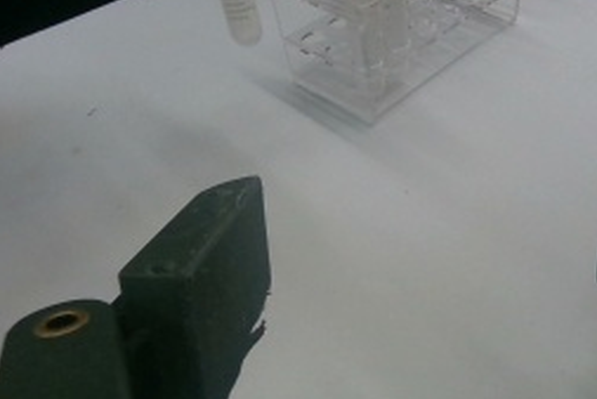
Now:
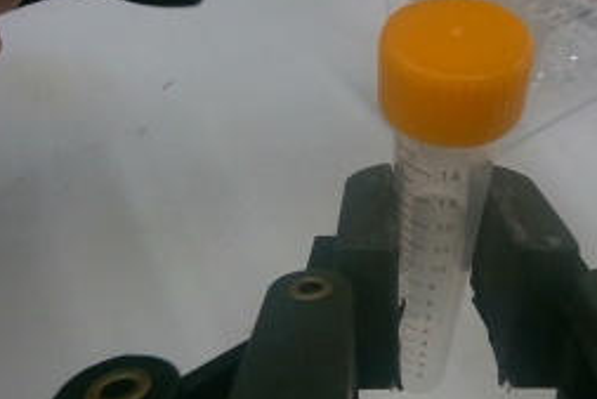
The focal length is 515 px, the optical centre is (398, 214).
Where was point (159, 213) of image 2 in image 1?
[104, 210]
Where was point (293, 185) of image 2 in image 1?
[220, 166]
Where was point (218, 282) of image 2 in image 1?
hidden
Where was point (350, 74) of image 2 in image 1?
[255, 76]
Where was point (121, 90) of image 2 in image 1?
[49, 123]
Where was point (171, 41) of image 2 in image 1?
[88, 77]
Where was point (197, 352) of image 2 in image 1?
hidden
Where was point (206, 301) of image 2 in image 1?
hidden
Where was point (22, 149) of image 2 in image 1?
out of view
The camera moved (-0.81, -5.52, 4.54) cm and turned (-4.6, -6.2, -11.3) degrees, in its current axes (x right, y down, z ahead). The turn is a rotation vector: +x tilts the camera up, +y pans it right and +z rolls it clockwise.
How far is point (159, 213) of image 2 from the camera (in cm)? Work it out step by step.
In image 1: (104, 210)
Lens distortion: small
Corrected for the turn = (104, 210) rotated by (4.6, 6.2, 11.3) degrees = (182, 120)
Disparity in y = 120 - 213 = -93 px
Pixels from centre = 120 - 214 = -94 px
Depth = (focal length · move down - pixels from centre · move ahead) / disparity = (515 · (-5.52) - (-94) · 4.54) / (-93) = (-2842.8 - (-426.76)) / (-93) = -2416.04 / (-93) = 26.0 cm
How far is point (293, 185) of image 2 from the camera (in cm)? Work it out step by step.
In image 1: (220, 166)
Lens distortion: small
Corrected for the turn = (220, 166) rotated by (4.6, 6.2, 11.3) degrees = (295, 98)
Disparity in y = 98 - 185 = -87 px
Pixels from centre = 98 - 214 = -116 px
Depth = (focal length · move down - pixels from centre · move ahead) / disparity = (515 · (-5.52) - (-116) · 4.54) / (-87) = (-2842.8 - (-526.64)) / (-87) = -2316.16 / (-87) = 26.6 cm
